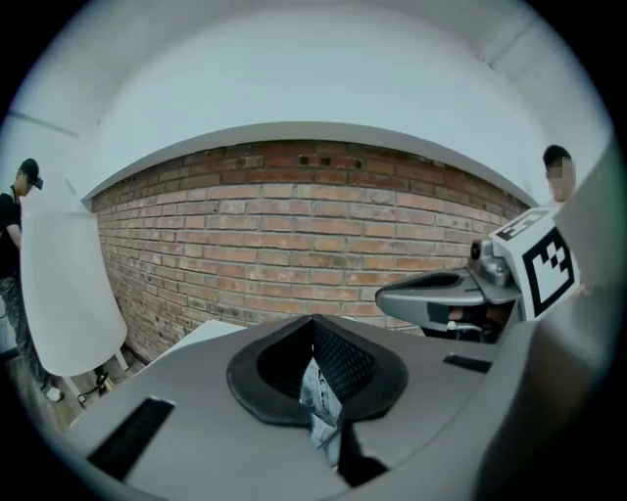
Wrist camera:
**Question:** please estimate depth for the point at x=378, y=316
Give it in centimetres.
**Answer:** 50.7

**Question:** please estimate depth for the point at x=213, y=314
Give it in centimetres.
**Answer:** 53.3

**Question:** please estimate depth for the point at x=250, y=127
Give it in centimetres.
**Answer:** 35.7

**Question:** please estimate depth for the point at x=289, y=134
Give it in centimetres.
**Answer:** 40.4

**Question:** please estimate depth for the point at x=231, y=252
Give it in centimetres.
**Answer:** 51.5

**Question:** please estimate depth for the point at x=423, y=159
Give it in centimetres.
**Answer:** 46.2

